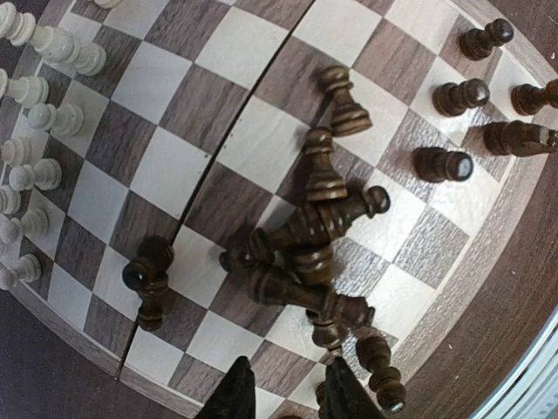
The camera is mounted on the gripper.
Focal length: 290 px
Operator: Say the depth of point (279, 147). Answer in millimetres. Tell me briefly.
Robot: From the lens, point (279, 147) is about 114mm away.
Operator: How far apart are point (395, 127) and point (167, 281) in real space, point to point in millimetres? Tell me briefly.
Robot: Measured point to point, point (395, 127) and point (167, 281) are 116mm apart.
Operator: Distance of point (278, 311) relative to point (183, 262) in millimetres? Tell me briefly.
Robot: The distance from point (183, 262) to point (278, 311) is 48mm.
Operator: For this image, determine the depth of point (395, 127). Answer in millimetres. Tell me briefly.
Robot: The estimated depth of point (395, 127) from the camera is 113mm.
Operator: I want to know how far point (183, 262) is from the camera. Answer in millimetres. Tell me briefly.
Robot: The z-distance from the camera to point (183, 262) is 123mm.
